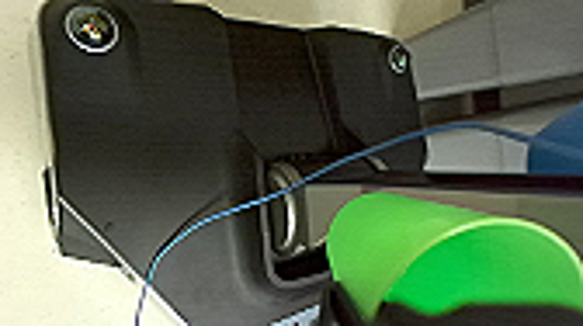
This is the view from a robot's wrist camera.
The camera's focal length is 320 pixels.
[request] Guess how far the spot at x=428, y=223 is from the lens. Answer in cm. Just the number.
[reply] 12.8
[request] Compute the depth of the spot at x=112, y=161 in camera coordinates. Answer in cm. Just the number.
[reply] 37.1
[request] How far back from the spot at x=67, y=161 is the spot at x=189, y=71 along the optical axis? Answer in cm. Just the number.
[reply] 7.9
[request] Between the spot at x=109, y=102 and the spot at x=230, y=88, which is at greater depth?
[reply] spot at x=230, y=88
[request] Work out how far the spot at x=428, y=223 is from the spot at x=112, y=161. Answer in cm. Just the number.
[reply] 36.1
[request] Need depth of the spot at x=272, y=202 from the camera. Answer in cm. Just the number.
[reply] 39.7
